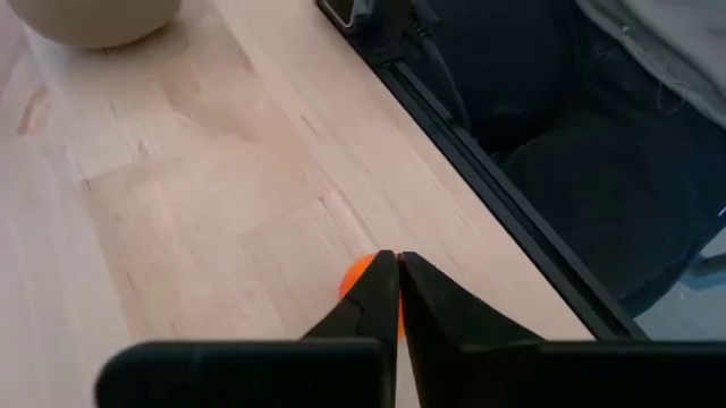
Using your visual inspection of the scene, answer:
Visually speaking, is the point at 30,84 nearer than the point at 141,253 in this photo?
No

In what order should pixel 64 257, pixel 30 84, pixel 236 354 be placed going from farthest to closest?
pixel 30 84 > pixel 64 257 > pixel 236 354

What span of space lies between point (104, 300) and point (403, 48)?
17.4 centimetres

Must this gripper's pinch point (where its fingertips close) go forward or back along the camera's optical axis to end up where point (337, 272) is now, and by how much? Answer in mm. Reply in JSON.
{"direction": "forward", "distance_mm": 35}

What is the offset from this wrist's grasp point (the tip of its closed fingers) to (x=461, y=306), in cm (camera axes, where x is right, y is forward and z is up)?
(0.8, -3.9, 0.0)

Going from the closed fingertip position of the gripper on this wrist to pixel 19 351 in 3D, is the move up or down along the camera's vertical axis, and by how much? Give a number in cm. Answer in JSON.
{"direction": "down", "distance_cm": 2.8}

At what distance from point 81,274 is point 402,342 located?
11.9cm

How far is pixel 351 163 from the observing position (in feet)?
0.558

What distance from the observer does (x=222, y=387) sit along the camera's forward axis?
35 millimetres

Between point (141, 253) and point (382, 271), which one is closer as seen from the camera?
point (382, 271)

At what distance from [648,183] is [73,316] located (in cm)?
42.2

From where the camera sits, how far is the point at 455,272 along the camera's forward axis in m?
0.151

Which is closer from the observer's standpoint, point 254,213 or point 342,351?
point 342,351

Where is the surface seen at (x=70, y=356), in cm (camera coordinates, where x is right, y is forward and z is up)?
(-9.7, 11.9, -4.9)

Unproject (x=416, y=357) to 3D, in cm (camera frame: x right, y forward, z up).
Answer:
(1.2, 8.6, -3.5)

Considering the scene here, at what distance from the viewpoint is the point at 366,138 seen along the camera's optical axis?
7.02 inches

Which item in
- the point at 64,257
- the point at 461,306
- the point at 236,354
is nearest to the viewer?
the point at 236,354

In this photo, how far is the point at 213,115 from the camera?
6.83 inches

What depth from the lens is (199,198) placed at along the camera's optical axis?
152mm

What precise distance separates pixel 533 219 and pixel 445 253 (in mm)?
47

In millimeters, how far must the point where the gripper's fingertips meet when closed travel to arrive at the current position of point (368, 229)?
48

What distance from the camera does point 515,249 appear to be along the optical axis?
0.525 ft

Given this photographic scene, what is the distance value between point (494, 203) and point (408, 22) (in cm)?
9.7

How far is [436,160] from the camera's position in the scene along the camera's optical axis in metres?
0.178

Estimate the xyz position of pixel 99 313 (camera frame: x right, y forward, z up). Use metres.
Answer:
(-0.093, 0.127, -0.037)

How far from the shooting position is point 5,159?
14.9cm

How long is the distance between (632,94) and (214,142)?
0.396 m
